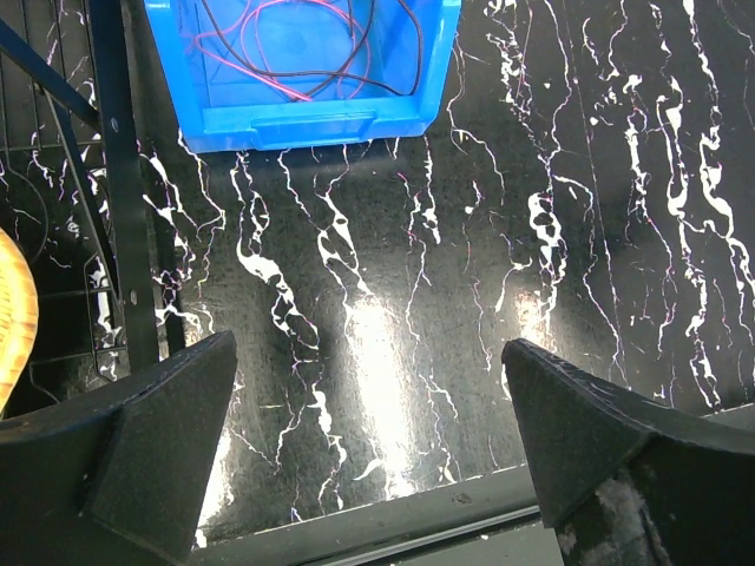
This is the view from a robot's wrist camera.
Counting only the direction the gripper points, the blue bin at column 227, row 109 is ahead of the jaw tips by 162 mm.
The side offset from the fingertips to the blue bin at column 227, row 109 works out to 85 mm to the left.
